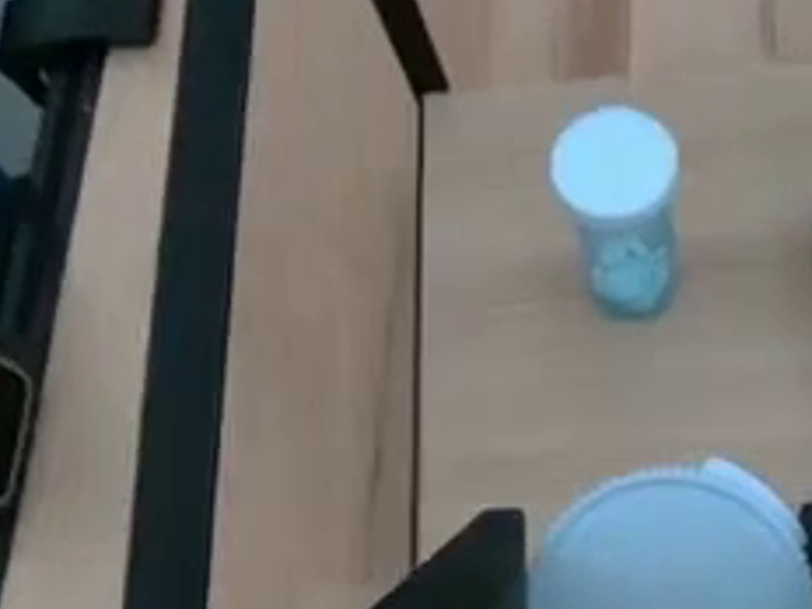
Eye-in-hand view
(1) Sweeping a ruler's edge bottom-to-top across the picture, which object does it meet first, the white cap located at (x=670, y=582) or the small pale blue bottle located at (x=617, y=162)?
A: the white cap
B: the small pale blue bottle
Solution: A
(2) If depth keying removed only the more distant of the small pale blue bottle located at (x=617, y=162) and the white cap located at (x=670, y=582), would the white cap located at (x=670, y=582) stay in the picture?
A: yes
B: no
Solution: A
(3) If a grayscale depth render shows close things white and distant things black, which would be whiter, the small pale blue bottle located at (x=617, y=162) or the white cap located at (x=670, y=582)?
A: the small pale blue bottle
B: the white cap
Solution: B
